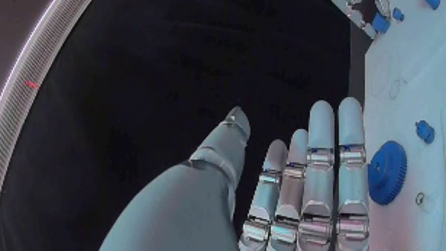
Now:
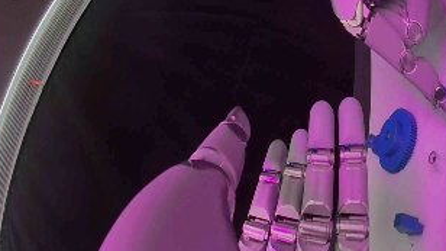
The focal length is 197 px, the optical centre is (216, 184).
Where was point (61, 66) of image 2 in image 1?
[58, 67]
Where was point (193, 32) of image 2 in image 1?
[190, 42]
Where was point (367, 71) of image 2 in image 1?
[361, 92]
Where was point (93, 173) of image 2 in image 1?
[87, 178]
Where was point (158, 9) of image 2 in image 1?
[156, 16]
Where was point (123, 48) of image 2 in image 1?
[120, 54]
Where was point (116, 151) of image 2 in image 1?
[110, 158]
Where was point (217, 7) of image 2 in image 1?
[215, 18]
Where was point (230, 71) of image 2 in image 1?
[226, 83]
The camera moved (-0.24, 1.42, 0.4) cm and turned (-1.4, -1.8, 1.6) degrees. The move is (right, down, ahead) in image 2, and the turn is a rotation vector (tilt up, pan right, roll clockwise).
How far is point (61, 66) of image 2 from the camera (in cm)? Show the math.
In image 1: (58, 67)
Lens distortion: too large to triangulate
Estimated depth ≈ 86.4 cm
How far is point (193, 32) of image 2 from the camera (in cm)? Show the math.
In image 1: (190, 42)
Lens distortion: too large to triangulate
Estimated depth ≈ 70.5 cm
